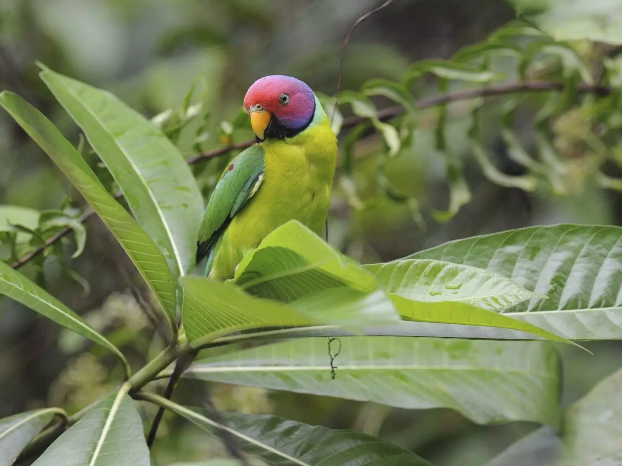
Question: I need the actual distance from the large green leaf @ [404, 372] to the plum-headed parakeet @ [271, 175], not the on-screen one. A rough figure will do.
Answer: 124 mm.

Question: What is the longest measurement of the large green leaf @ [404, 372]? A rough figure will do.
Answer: 188 mm.

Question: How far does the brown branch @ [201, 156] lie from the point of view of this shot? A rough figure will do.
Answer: 561 mm.

